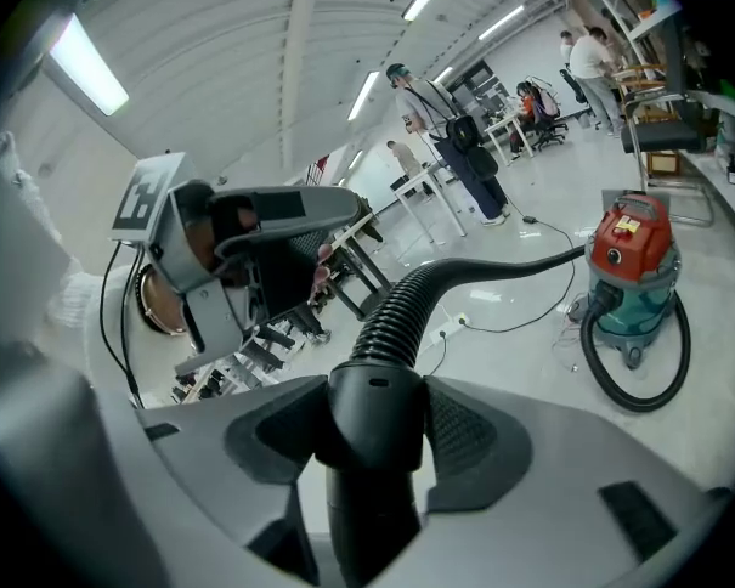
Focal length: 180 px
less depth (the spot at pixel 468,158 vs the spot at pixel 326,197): the spot at pixel 326,197
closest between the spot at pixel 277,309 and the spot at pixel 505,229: the spot at pixel 277,309
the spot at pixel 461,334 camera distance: 0.932 m
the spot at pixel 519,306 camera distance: 0.785 m
